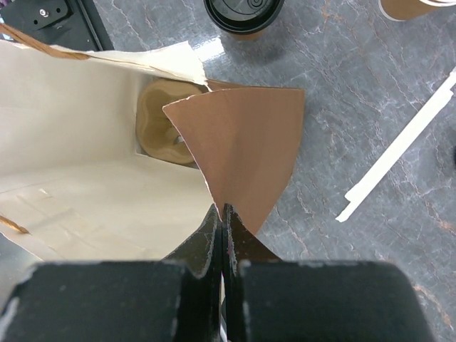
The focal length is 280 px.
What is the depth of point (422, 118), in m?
0.39
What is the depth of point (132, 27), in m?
0.41
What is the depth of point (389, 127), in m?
0.40
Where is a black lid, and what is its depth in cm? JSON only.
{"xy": [238, 17], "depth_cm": 29.3}
